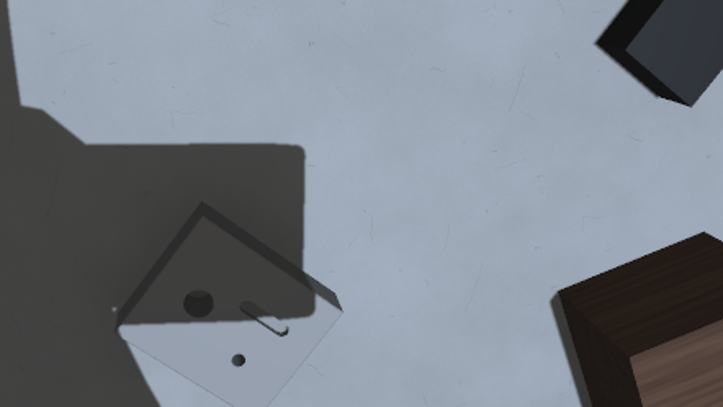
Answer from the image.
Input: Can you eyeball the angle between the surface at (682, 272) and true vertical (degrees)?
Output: 0
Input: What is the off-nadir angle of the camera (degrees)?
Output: 18
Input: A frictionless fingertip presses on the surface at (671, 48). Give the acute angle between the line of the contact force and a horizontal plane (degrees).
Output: 90
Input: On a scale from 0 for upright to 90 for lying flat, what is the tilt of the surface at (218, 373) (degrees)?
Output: 90
